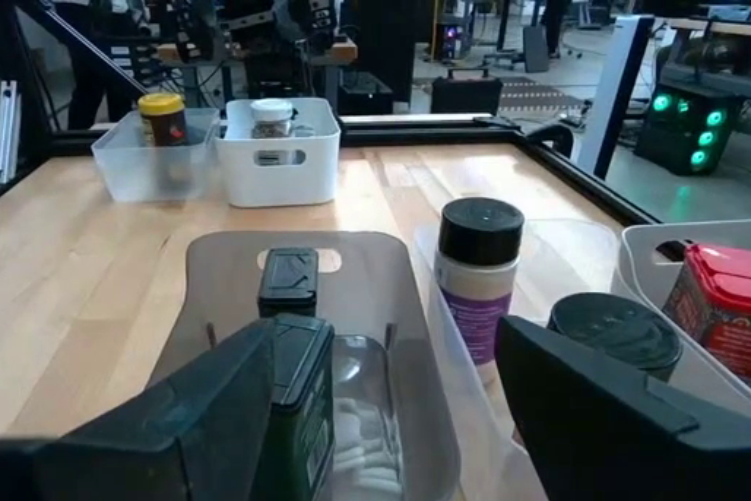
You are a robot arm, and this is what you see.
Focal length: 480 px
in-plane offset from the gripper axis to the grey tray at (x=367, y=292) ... 0.013 m to the right, then 0.078 m down.
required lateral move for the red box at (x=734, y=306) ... Right.
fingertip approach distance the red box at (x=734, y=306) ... 0.122 m.
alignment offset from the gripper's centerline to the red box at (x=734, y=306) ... 0.195 m to the right, then 0.048 m down.
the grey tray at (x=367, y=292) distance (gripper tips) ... 0.220 m.
